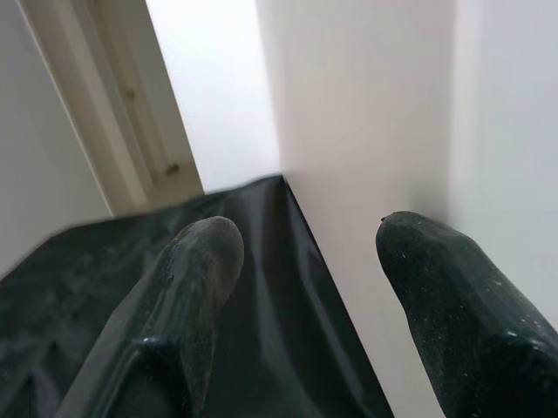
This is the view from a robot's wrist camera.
Q1. What's the distance between the spot at pixel x=176, y=266 and the spot at pixel x=171, y=284? Answer in mm.
A1. 4 millimeters

Q2. What's the distance between the spot at pixel x=445, y=399 and the spot at pixel x=447, y=84? Answer in mm.
A2. 70 millimeters

Q3. What's the distance between the spot at pixel x=403, y=295 and the spot at pixel x=452, y=300? Answer in mm.
A3. 18 millimeters

Q4. So how far away from us is the spot at pixel x=452, y=300 in this picture? Answer in mm.
A4. 73 millimeters

Q5. From the camera, how far is the spot at pixel x=447, y=84? Answer in mm.
A5. 86 millimeters

Q6. What distance separates the spot at pixel x=176, y=266 from the camera? Answer in mm.
A6. 69 millimeters

Q7. More than 100 millimeters between the camera and the spot at pixel x=171, y=284?
A7. no

